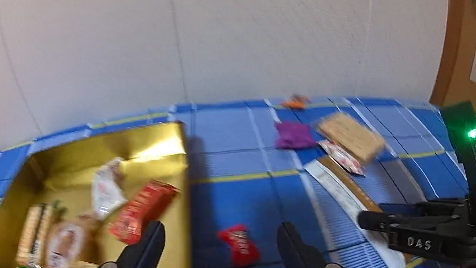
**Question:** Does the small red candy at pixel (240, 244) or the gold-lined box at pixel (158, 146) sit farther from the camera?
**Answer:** the gold-lined box

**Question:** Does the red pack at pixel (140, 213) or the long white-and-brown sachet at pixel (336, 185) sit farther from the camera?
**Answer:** the long white-and-brown sachet

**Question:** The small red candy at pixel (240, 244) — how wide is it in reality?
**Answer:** 2.3 cm

